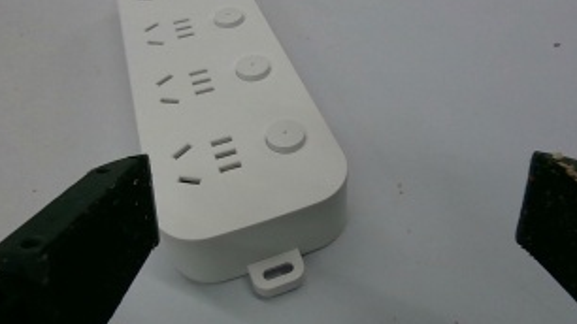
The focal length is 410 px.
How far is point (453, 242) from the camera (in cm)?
15.5
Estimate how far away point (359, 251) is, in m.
0.153
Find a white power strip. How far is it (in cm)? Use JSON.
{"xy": [238, 144], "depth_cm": 14.8}
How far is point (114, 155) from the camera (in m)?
0.188
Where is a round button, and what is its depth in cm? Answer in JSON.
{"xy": [285, 136], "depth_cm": 14.6}
